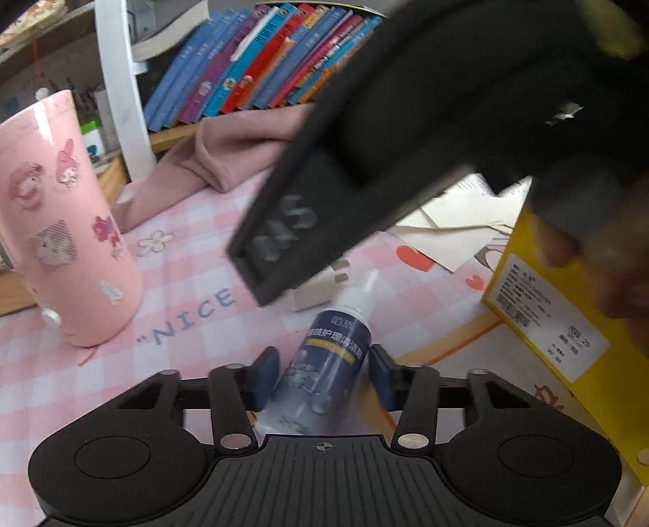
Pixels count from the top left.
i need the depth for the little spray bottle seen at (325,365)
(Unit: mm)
About 130 mm.

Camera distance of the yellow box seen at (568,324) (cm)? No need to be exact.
The camera is 14 cm from the yellow box seen at (568,324).

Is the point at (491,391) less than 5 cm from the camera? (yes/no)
no

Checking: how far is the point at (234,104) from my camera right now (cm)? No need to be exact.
I'd say 42 cm.

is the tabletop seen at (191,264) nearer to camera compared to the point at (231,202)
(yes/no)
yes

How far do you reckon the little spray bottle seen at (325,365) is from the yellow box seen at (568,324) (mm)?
Looks like 146 mm.

